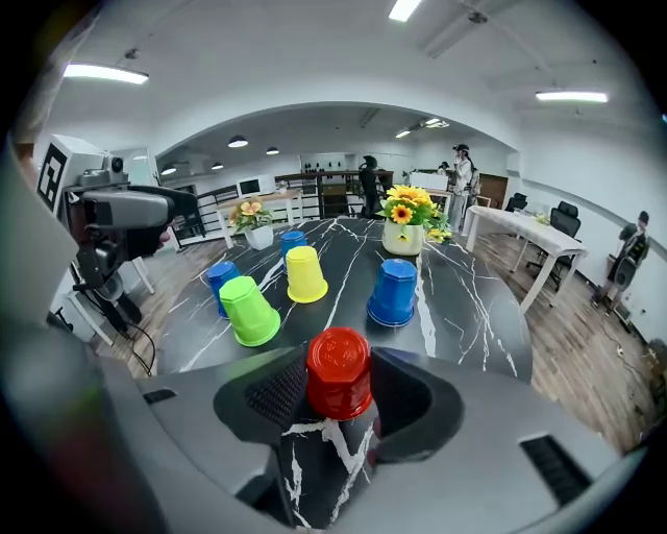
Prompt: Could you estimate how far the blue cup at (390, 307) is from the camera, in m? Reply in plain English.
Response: Looking through the camera, the blue cup at (390, 307) is about 0.206 m away.

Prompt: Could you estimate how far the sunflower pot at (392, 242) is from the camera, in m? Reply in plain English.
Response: Looking through the camera, the sunflower pot at (392, 242) is about 0.383 m away.

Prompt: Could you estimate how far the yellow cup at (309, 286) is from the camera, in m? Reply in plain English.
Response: Looking through the camera, the yellow cup at (309, 286) is about 0.256 m away.

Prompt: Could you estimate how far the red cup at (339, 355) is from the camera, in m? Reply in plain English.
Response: Looking through the camera, the red cup at (339, 355) is about 0.107 m away.

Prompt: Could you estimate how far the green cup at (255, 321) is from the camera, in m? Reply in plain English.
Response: Looking through the camera, the green cup at (255, 321) is about 0.185 m away.

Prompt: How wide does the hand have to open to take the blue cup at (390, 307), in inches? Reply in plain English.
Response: The width of the blue cup at (390, 307) is 2.1 in.

